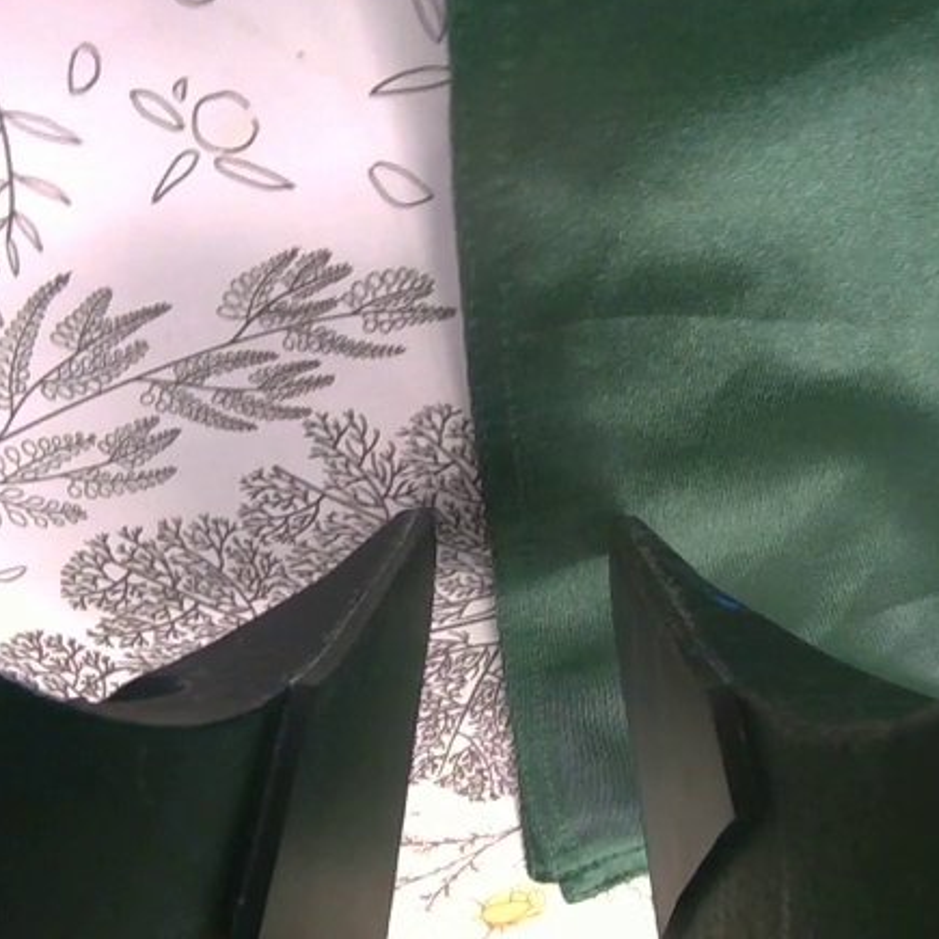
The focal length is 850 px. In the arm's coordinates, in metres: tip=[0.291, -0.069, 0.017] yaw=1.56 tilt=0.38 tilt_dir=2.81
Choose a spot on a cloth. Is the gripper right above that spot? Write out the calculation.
Cloth: at (849, 193)
Where the gripper would land: (517, 523)
Offset right in the image ≈ 0.049 m
Offset up in the image ≈ 0.059 m
Image right, in the arm's axes = (cos(yaw), sin(yaw)) = (cos(1.56), sin(1.56)) = (0.011, 1.000)
Image up, in the arm's axes = (-sin(yaw), cos(yaw)) = (-1.000, 0.011)
Move = offset right × image right + offset up × image up = 0.049 × (0.011, 1.000) + 0.059 × (-1.000, 0.011) = (-0.058, 0.050) m
Target = tip + move = (0.291, -0.069) + (-0.058, 0.050) = (0.233, -0.019) m
Length of the move = √((-0.058)² + 0.050²) = 0.077 m
Lined up (within 0.02 m)? 0.077 ≥ 0.02, so no
